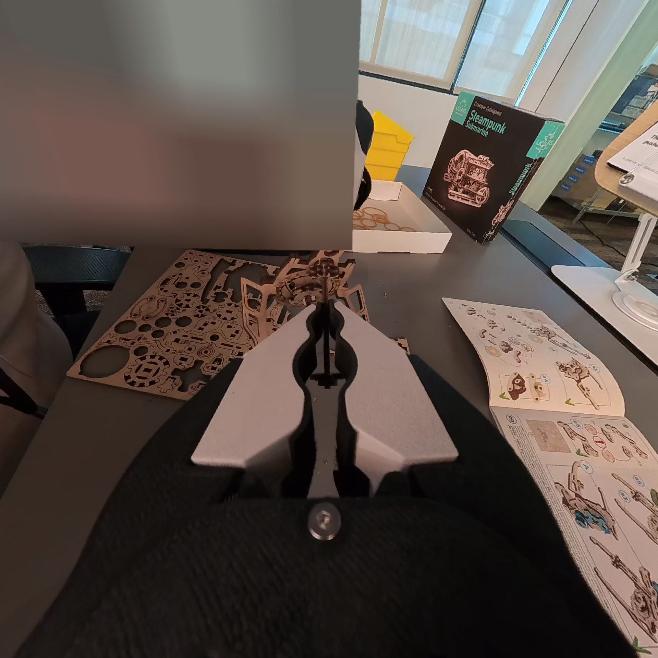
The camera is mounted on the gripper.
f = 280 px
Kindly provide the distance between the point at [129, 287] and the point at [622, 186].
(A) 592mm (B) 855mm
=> A
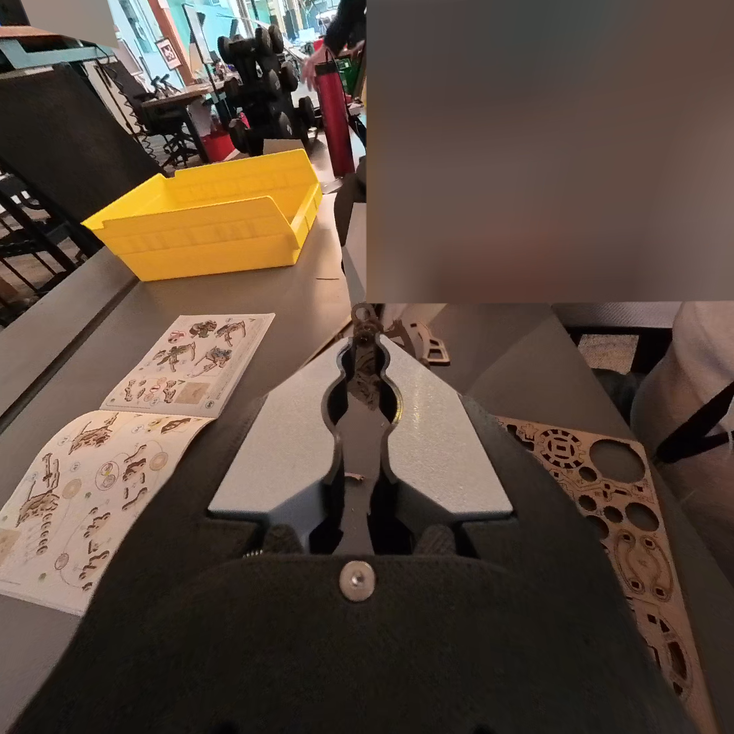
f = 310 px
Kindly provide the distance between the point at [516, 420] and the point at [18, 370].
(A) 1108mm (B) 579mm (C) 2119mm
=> B
